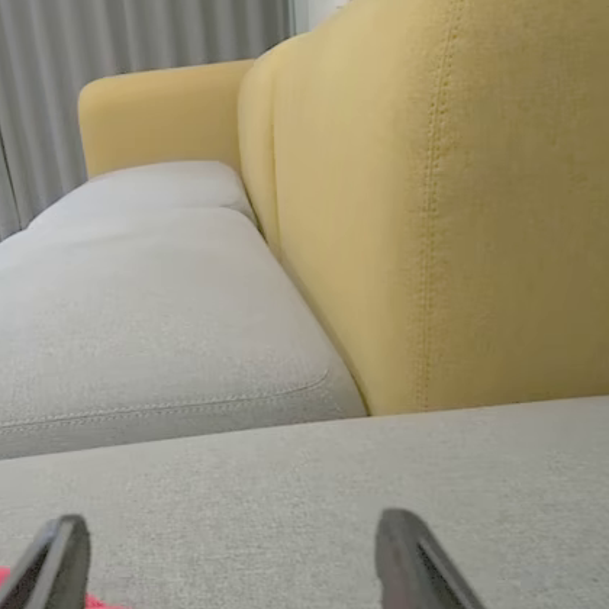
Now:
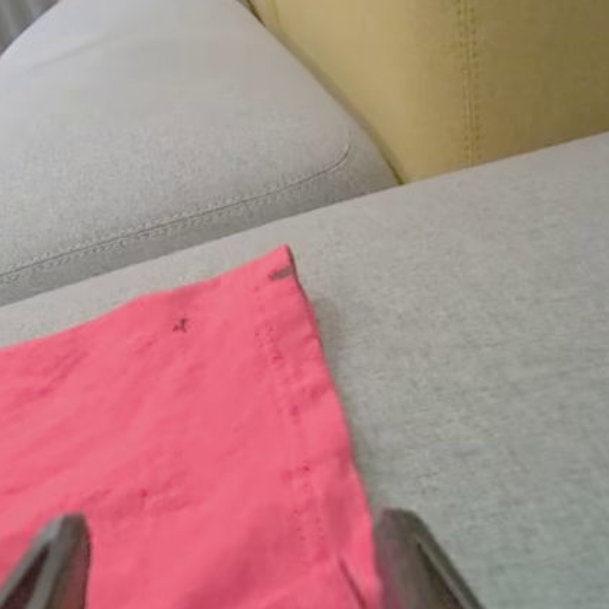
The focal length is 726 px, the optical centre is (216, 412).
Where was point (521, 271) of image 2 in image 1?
[438, 506]
